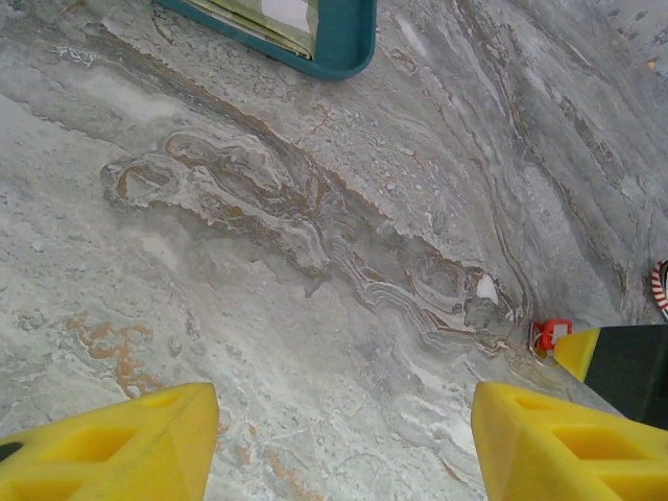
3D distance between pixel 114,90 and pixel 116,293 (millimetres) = 83
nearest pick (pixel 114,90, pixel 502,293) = pixel 114,90
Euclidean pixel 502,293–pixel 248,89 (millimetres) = 205
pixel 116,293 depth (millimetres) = 151
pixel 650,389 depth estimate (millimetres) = 221
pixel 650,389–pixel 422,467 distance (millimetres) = 133
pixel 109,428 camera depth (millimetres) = 70
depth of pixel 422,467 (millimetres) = 212
